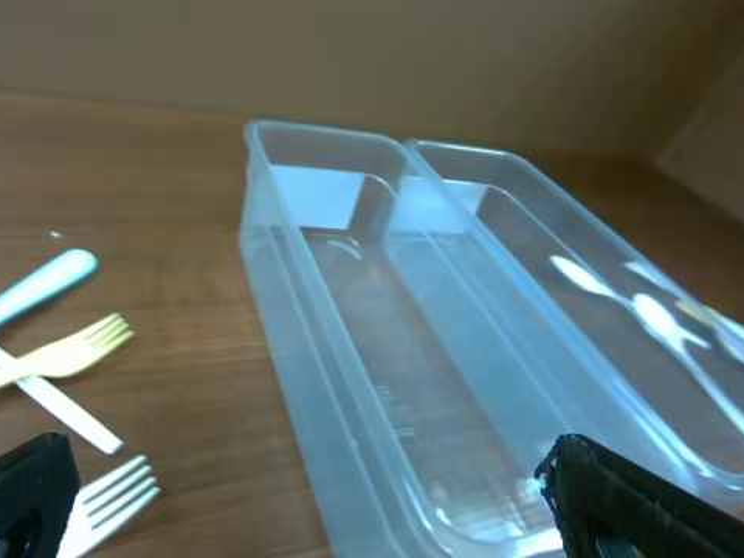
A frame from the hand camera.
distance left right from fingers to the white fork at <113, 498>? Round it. left by 9 cm
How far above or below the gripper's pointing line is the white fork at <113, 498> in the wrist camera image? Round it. down by 12 cm
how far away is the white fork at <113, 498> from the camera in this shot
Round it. 23 cm
